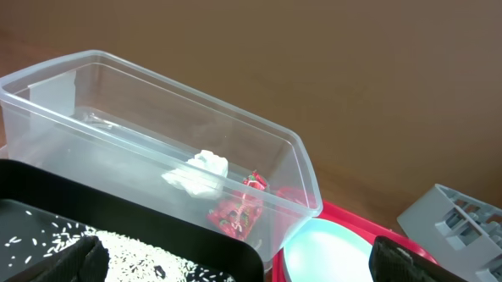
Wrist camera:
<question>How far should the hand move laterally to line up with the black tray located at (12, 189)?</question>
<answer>left 212 mm</answer>
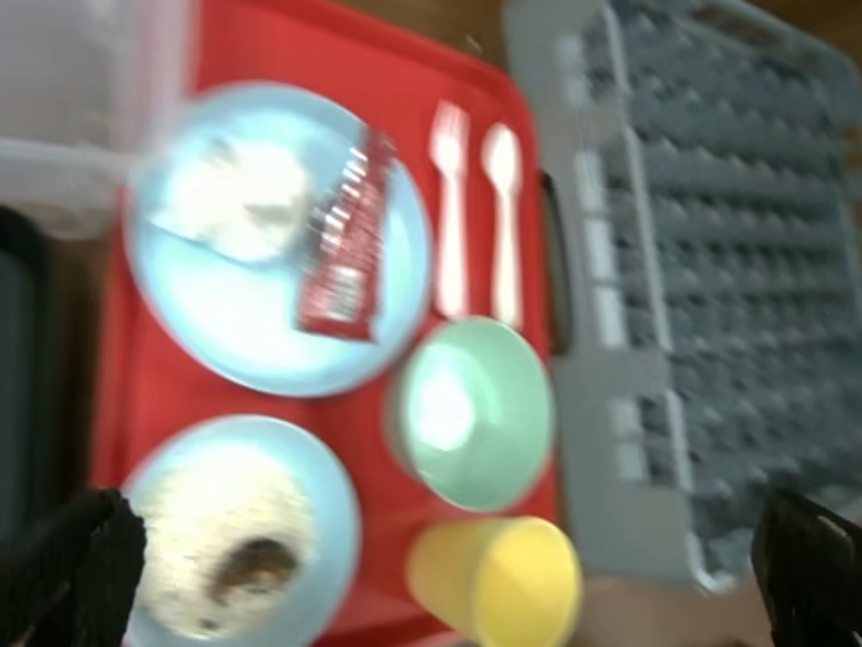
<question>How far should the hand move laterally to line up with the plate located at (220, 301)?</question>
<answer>left 127 mm</answer>
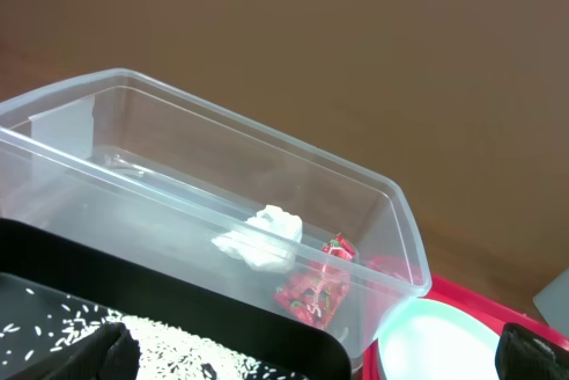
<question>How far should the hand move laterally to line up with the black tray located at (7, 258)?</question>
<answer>left 212 mm</answer>
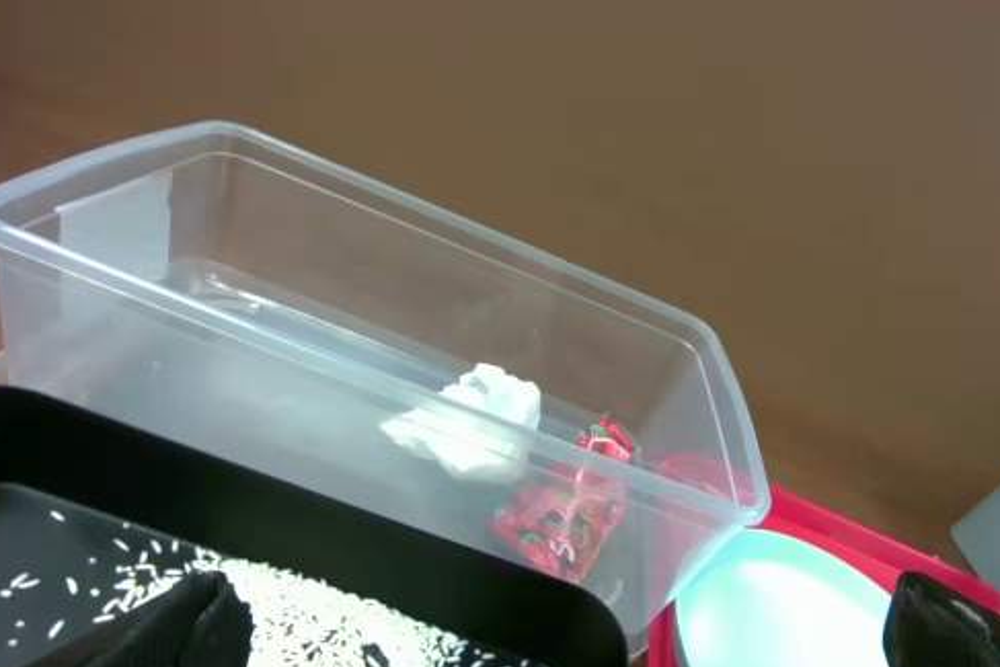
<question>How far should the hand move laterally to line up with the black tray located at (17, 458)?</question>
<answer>left 212 mm</answer>
